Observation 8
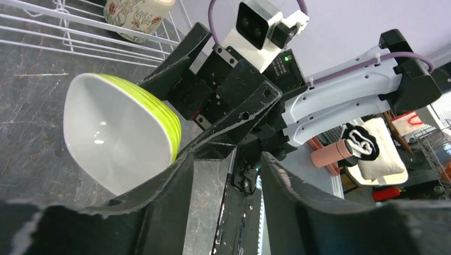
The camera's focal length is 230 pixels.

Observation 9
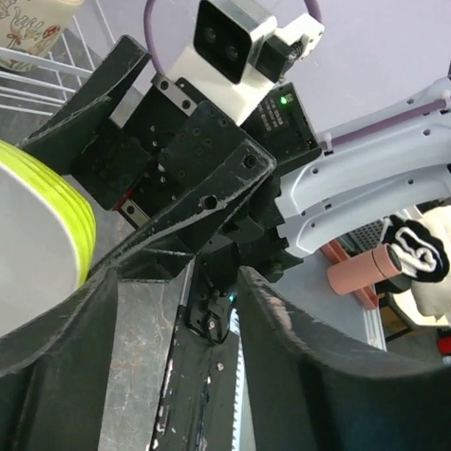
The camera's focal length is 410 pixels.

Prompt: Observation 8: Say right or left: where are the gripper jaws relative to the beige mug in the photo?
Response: right

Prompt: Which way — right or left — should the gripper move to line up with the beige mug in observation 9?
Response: left

